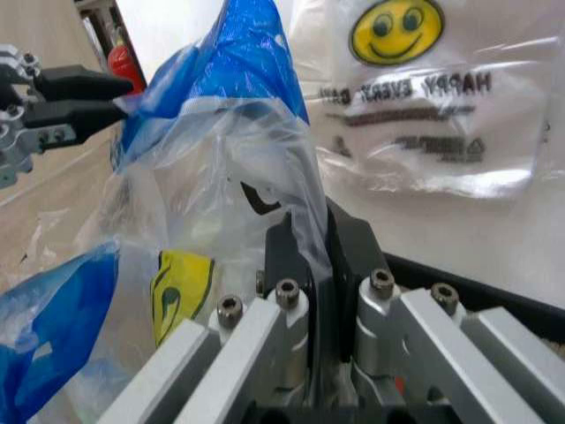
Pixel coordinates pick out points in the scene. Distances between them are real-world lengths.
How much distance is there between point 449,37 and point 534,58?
8.5 cm

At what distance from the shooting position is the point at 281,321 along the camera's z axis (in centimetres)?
7.6

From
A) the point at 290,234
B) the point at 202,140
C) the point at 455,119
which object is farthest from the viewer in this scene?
the point at 455,119

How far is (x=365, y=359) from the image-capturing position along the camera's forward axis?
8.9cm

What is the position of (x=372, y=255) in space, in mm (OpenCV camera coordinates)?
(32, 11, 98)

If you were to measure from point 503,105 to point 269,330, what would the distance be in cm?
39.3

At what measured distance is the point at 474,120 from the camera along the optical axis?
356 millimetres

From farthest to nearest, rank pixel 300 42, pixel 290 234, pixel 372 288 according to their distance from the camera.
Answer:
pixel 300 42 > pixel 290 234 > pixel 372 288

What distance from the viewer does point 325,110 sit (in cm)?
44.4

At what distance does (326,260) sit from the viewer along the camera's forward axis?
10.9cm

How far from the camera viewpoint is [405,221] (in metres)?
0.508

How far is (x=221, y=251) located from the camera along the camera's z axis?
0.448 ft

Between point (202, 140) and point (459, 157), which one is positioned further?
point (459, 157)

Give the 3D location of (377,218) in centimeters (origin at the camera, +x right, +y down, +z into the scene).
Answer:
(18.7, 0.7, 54.6)

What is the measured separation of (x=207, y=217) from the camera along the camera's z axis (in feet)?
0.452

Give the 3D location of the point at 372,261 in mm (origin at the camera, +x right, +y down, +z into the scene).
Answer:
(31, 12, 95)

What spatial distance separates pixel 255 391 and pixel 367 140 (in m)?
0.398

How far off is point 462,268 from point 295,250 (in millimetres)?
485

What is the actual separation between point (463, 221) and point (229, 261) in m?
0.434

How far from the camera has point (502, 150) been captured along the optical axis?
1.162 feet

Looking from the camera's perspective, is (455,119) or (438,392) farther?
(455,119)

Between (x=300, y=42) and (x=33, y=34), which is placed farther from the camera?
(x=33, y=34)
